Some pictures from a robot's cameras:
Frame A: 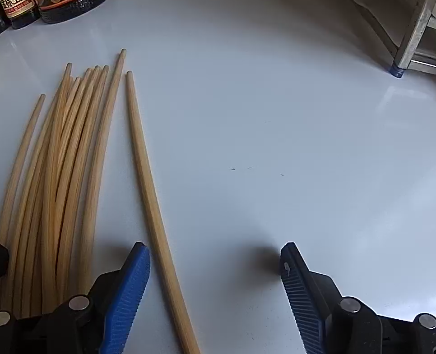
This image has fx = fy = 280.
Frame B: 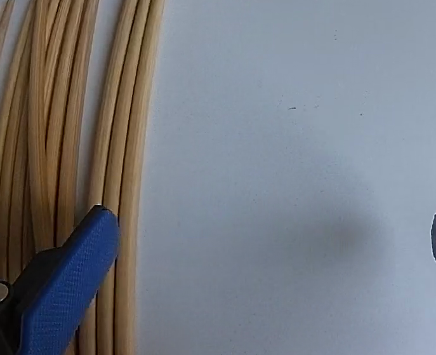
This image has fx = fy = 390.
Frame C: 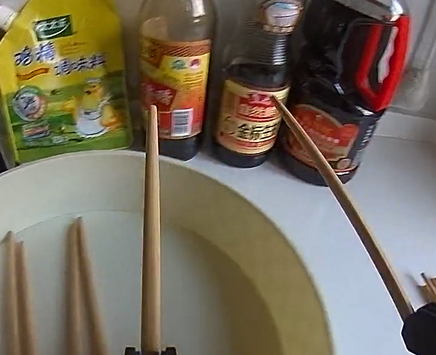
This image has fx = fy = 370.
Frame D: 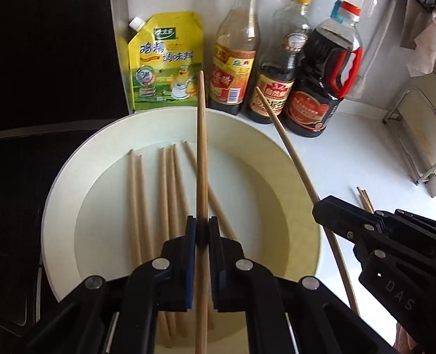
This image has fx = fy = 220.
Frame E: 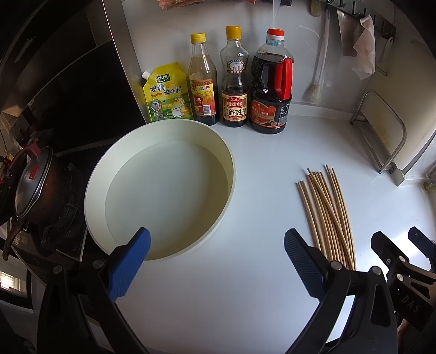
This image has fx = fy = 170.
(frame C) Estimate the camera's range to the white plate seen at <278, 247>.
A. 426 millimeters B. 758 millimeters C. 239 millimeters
C. 239 millimeters

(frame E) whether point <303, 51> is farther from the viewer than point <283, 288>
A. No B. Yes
B. Yes

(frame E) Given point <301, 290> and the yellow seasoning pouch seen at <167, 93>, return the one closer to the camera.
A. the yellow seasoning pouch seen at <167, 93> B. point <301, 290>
B. point <301, 290>

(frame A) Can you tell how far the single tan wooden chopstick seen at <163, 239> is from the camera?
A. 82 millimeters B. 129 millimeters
B. 129 millimeters

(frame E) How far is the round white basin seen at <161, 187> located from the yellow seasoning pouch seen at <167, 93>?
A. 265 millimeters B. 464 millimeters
A. 265 millimeters

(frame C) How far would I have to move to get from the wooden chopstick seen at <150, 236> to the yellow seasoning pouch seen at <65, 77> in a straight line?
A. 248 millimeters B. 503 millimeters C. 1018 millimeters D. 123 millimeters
A. 248 millimeters

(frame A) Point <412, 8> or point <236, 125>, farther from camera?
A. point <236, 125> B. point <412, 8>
B. point <412, 8>

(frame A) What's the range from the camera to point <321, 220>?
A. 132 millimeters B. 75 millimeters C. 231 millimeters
A. 132 millimeters

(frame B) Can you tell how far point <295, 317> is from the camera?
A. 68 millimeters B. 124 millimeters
B. 124 millimeters

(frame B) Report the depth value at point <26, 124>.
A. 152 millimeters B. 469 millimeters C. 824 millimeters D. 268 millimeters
A. 152 millimeters

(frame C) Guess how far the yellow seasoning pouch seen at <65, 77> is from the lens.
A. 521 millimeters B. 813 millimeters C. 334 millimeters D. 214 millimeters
C. 334 millimeters

